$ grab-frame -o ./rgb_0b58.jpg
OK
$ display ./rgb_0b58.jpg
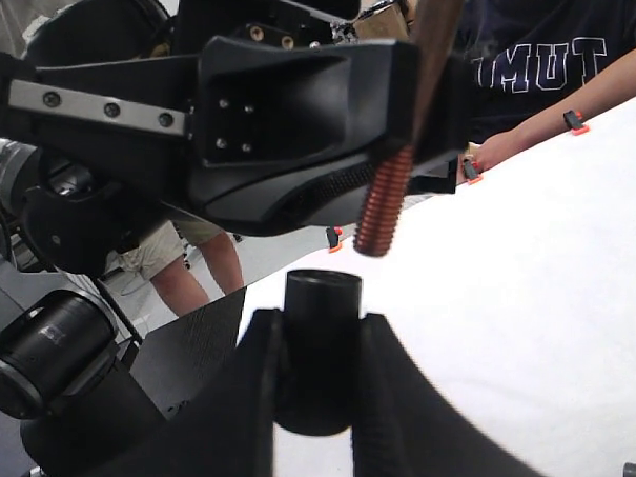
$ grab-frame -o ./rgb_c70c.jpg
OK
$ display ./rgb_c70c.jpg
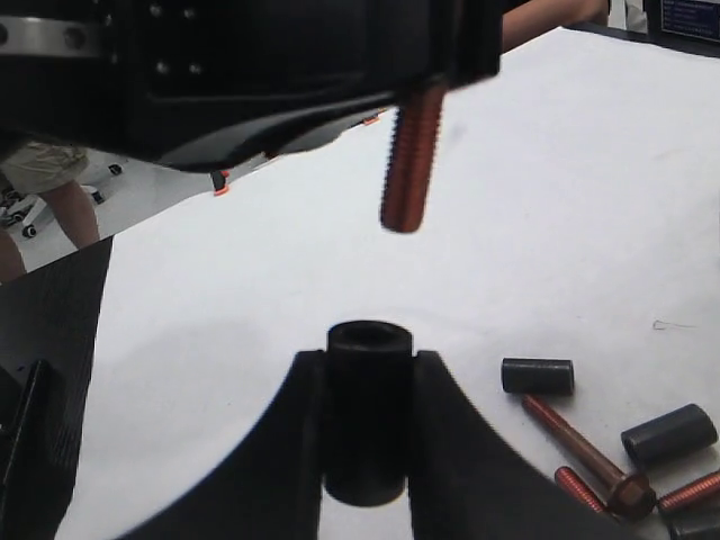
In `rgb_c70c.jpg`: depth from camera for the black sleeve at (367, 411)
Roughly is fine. 11 centimetres.
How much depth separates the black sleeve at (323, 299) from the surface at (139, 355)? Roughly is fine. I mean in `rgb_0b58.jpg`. 60 centimetres.
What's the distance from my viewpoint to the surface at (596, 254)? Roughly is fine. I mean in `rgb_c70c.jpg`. 36 centimetres.
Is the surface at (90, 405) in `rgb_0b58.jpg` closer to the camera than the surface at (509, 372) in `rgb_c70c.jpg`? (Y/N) N.
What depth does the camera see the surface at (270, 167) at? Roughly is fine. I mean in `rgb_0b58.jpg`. 12 centimetres.
